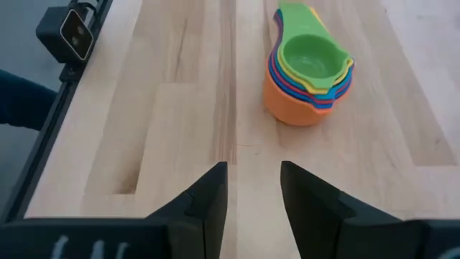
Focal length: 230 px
To be level with the small black box seen at 68,32, the gripper must still advance 0.177 m.
In its own frame, the gripper should go toward the small black box seen at 68,32 by 0.188 m to the left and 0.068 m up.
